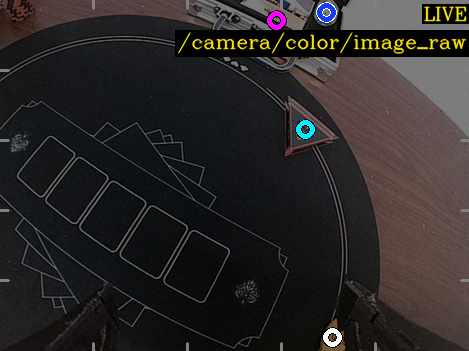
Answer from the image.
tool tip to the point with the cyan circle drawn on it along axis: 18.3cm
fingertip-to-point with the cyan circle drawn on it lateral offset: Right: 7.8cm
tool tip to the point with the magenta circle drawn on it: 32.9cm
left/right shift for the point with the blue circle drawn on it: Right: 16.3cm
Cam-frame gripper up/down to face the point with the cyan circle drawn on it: Up
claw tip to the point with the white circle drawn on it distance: 14.5cm
